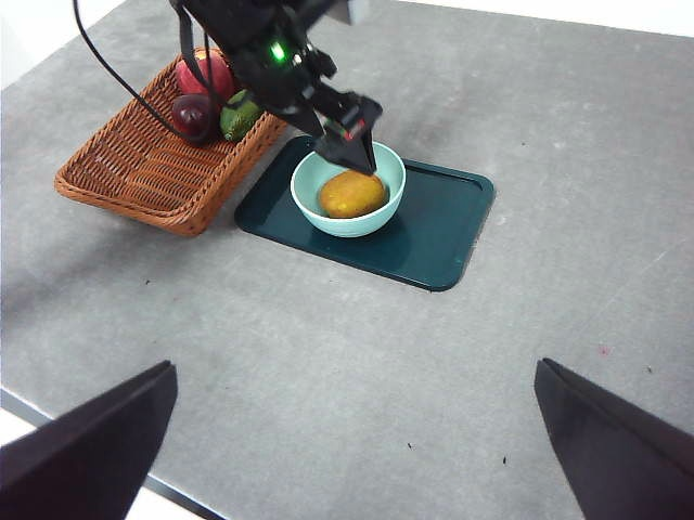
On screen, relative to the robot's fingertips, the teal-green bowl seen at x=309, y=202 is higher.
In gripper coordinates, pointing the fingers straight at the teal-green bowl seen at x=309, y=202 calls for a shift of 5 cm left and 6 cm down.
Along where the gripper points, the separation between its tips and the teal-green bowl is 40 cm.
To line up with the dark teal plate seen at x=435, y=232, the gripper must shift right.
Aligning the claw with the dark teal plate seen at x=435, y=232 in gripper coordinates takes 9 cm right and 9 cm down.
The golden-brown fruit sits 39 cm from the gripper's fingertips.
